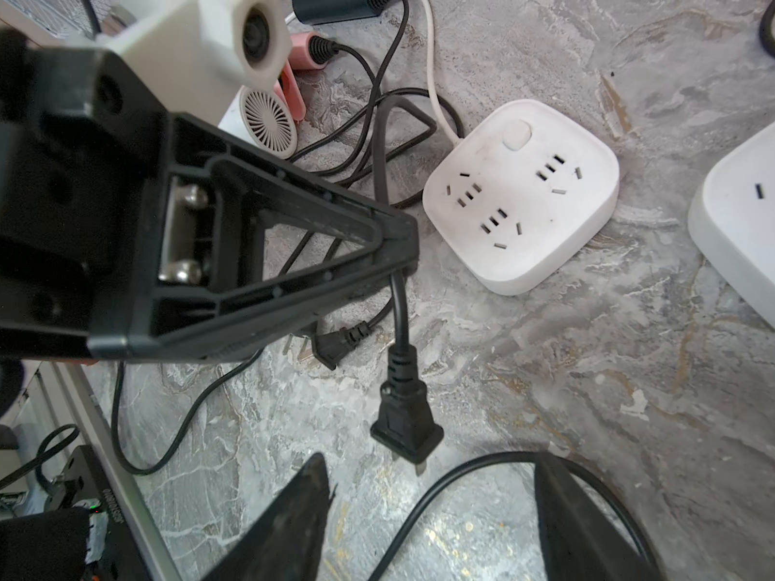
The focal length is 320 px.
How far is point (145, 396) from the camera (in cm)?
33.7
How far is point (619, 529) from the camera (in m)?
0.151
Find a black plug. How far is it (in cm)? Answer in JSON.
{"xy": [331, 345], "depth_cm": 22.7}
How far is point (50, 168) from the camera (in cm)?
6.4
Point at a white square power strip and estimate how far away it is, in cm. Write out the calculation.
Position in the image: (521, 190)
Edge pixels: (458, 255), (587, 131)
Size in the image = √((587 - 458)² + (255 - 131)²) = 179 px
Real size ≈ 9.8 cm
Depth = focal length · real size / size in the image = 320 · 9.8 / 179 = 17.5 cm
